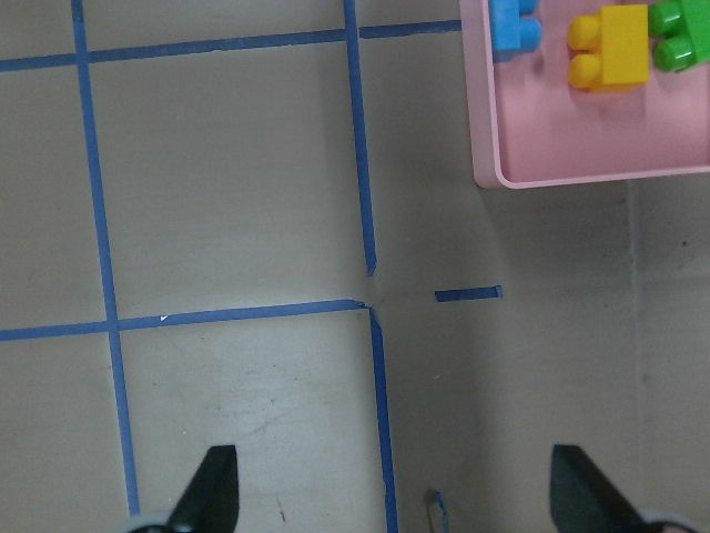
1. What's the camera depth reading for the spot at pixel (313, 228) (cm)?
Estimated at 46.6 centimetres.
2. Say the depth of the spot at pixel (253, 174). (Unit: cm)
About 46.3 centimetres.
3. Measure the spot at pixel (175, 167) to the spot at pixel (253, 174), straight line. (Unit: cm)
My estimate is 7.0 centimetres.
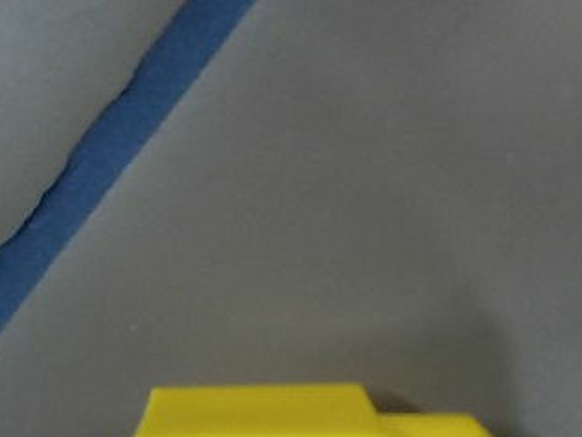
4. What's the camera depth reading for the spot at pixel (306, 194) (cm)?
Estimated at 16.0 centimetres.
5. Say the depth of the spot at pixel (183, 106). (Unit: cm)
About 15.9 centimetres.
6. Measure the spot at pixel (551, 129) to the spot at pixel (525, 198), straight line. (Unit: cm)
My estimate is 1.3 centimetres.
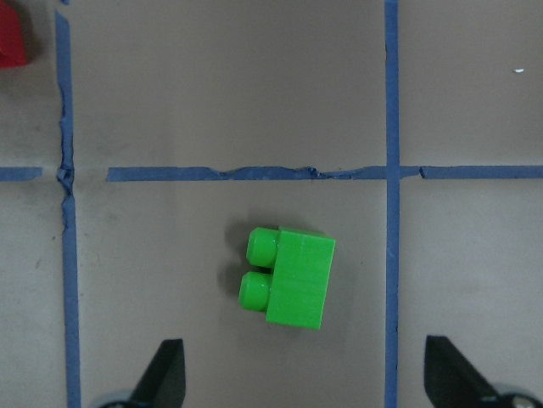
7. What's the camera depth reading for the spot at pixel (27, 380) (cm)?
Estimated at 28.9 centimetres.
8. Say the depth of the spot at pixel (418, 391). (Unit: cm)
About 30.9 centimetres.
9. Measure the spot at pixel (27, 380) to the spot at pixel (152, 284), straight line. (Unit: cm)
My estimate is 11.6 centimetres.
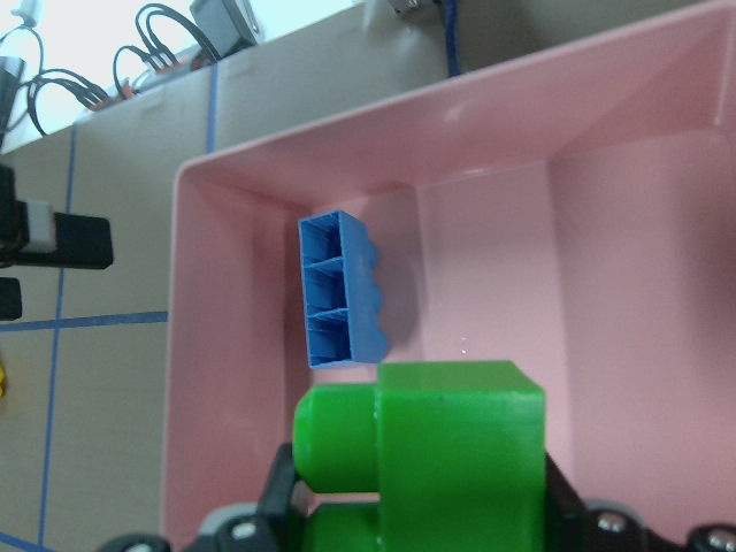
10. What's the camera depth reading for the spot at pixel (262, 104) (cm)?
Estimated at 47.1 centimetres.
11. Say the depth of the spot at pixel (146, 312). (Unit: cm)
About 51.8 centimetres.
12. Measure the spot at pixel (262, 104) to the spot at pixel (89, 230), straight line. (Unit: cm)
My estimate is 30.2 centimetres.
